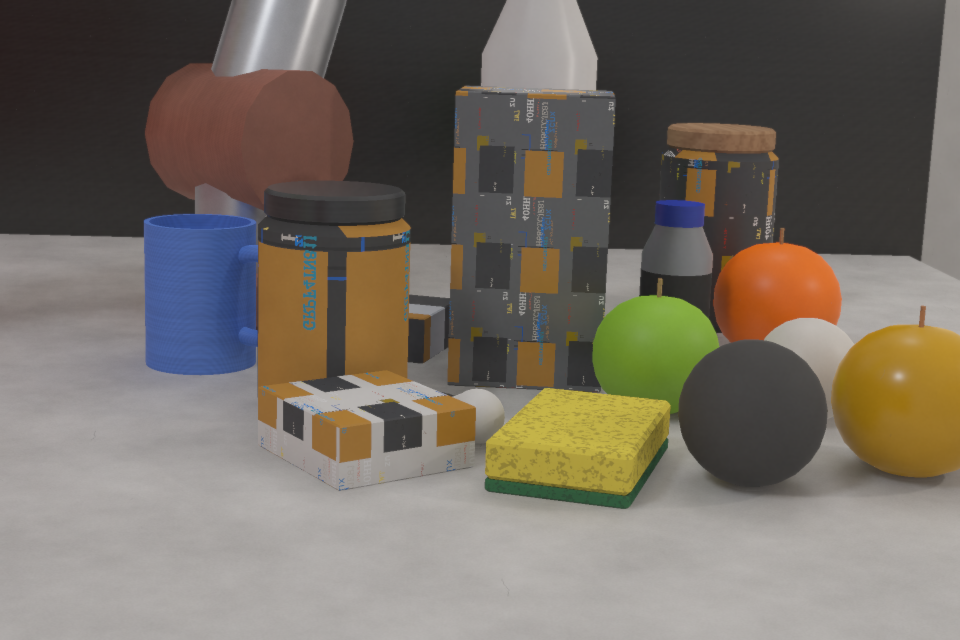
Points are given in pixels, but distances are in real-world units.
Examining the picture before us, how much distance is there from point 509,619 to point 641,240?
88.3cm

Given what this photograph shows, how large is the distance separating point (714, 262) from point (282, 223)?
36.4 centimetres

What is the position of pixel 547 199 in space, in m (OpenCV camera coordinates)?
(0.038, -0.068, 0.830)

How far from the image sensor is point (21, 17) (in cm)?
131.0

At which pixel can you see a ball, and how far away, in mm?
[752,413], 653 mm

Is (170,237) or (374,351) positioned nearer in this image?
(374,351)

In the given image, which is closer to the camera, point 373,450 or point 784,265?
point 373,450

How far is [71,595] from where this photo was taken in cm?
53.7

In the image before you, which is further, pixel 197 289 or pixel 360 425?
pixel 197 289

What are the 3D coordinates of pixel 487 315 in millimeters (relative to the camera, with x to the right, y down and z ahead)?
(4, -3, 846)

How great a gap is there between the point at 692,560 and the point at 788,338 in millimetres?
223

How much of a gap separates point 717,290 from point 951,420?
28.2 centimetres

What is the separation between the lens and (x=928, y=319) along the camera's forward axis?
1097 mm

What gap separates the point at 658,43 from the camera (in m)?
1.344

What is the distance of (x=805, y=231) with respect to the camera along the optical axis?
1387 millimetres

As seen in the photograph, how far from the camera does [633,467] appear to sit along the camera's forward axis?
2.135ft

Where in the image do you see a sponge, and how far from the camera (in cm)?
(579, 448), 65.3 cm

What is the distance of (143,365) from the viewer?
879mm

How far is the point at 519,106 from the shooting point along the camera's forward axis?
0.820m
